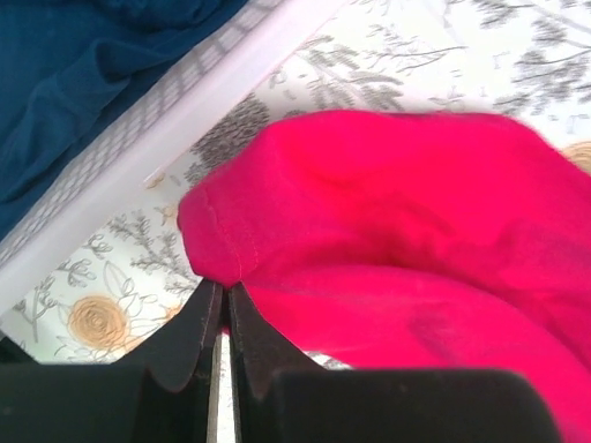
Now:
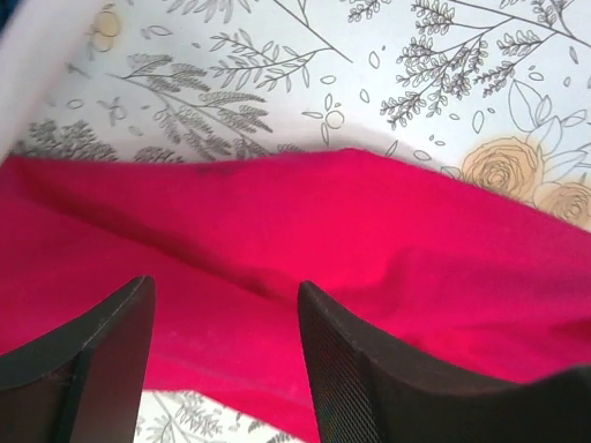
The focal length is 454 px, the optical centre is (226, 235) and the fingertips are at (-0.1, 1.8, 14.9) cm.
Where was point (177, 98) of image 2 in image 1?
[329, 72]
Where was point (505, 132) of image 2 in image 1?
out of view
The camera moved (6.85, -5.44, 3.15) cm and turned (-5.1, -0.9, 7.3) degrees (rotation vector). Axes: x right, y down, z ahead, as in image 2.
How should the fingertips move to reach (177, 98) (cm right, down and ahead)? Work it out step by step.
In image 1: (329, 72)
Lens distortion: small
Corrected for the turn = (329, 72) rotated by (5.1, 0.9, -7.3) degrees = (316, 11)
Shift in x = 316 - 177 = 139 px
Pixels from centre = 316 - 226 = 90 px
Depth = (focal length * move right - pixels from centre * move ahead) / shift = (454 * 6.85 - 90 * 3.15) / 139 = (3109.9 - 283.5) / 139 = 2826.4 / 139 = 20.3 cm
Right of the camera = (x - centre x) * depth / focal length = (177 - 226) * 20.3 / 454 = -2.2 cm
Down from the camera = (y - centre y) * depth / focal length = (98 - 235) * 20.3 / 454 = -6.1 cm
From the fingertips = (right, down, depth) - fingertips = (-2.2, -6.1, 20.3) - (-0.1, 1.8, 14.9) = (-2.1, -7.9, 5.4) cm
Between the fingers? no
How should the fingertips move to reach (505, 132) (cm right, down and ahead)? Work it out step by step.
In image 1: out of view, so can't triangulate
Depth: about 20.5 cm
Right of the camera: about 12.8 cm
Down from the camera: about -4.7 cm
From the fingertips = (right, down, depth) - fingertips = (12.8, -4.7, 20.5) - (-0.1, 1.8, 14.9) = (12.9, -6.5, 5.6) cm
Between the fingers? no
